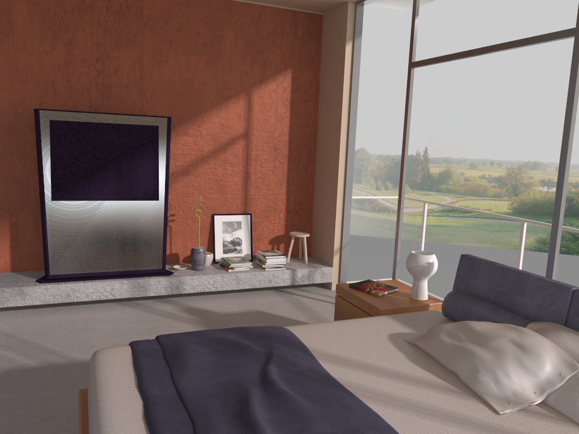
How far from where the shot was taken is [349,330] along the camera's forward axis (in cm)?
295

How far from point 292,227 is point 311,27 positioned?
7.68 feet

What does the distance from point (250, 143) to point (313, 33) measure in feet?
4.86

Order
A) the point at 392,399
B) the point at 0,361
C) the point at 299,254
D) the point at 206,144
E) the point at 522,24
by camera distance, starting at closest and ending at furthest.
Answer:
the point at 392,399
the point at 0,361
the point at 206,144
the point at 299,254
the point at 522,24

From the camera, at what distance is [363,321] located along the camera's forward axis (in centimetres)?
311

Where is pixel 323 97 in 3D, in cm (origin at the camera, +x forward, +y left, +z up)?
(585, -40, 140)

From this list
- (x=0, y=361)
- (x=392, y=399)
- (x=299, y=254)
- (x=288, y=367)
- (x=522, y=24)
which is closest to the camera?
(x=392, y=399)

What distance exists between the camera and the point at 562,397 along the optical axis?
2.13 metres

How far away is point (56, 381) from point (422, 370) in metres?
2.41

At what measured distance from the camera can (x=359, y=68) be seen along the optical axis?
17.8 feet

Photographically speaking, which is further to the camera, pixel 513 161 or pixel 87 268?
pixel 513 161

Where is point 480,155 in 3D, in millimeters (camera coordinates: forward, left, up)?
(20885, -7972, 2555)

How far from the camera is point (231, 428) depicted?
183 centimetres

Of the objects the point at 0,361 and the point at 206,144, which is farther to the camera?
the point at 206,144

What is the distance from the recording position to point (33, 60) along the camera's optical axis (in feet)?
15.6

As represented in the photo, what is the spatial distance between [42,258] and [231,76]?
2740 mm

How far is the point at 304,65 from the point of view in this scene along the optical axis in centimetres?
583

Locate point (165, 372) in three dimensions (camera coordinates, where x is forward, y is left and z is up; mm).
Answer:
(2299, 569, -712)

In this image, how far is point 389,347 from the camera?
107 inches

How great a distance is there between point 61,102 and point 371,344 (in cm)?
388

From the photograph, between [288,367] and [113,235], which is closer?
[288,367]

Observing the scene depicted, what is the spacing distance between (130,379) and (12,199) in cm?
339

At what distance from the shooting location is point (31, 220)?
495 centimetres
